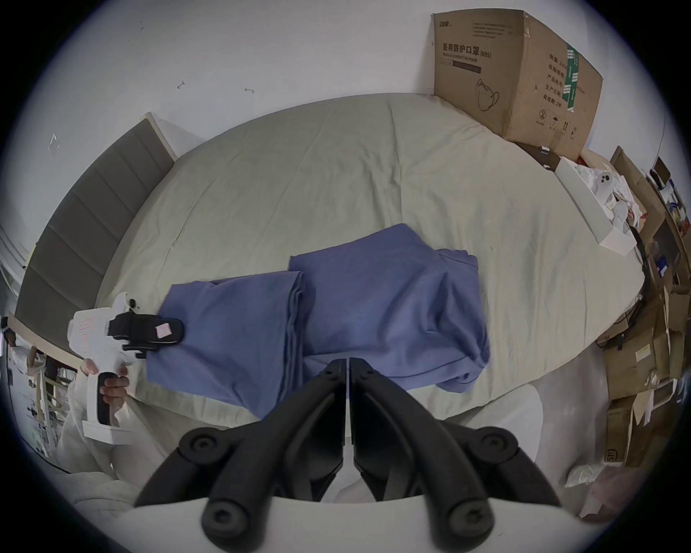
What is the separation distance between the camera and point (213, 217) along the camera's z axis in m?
0.366

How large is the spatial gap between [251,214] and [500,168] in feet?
1.816

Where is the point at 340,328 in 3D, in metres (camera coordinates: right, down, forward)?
(-0.006, 0.056, 0.218)

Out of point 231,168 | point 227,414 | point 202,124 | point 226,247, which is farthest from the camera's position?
point 202,124

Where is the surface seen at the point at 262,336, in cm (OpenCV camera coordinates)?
(-9.3, 6.6, 21.2)

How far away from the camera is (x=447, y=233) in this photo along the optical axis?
0.870ft

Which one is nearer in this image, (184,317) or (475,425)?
(475,425)

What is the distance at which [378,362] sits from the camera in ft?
0.619

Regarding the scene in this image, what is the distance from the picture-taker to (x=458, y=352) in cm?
18.2

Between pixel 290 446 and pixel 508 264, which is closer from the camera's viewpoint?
pixel 290 446

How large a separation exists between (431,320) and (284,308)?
16.4 cm

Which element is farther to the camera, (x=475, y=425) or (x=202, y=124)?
(x=202, y=124)

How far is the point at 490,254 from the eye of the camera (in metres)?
0.241

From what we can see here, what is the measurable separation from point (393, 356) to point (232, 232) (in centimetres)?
32.9

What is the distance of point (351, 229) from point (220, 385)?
0.267m

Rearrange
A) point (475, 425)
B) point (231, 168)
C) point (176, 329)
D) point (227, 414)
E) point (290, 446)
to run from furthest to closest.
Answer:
point (231, 168) > point (176, 329) > point (227, 414) > point (475, 425) > point (290, 446)

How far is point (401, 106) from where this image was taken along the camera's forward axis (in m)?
0.576

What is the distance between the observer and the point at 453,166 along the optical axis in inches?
13.60

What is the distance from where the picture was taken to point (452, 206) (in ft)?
0.953

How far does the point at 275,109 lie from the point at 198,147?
457mm

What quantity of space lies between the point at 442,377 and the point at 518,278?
0.179 metres

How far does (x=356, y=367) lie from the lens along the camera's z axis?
0.095m

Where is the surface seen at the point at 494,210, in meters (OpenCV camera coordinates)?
(0.256, -0.113, 0.279)
